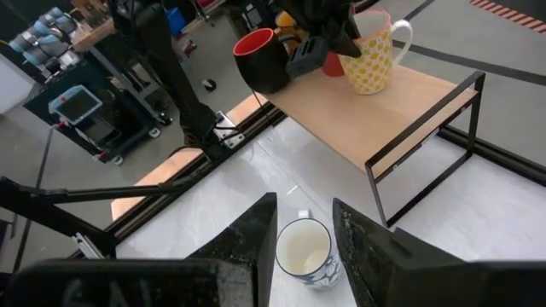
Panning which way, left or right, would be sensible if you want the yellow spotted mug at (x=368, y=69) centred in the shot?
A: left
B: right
B
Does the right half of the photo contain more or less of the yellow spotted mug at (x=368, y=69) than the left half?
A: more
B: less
A
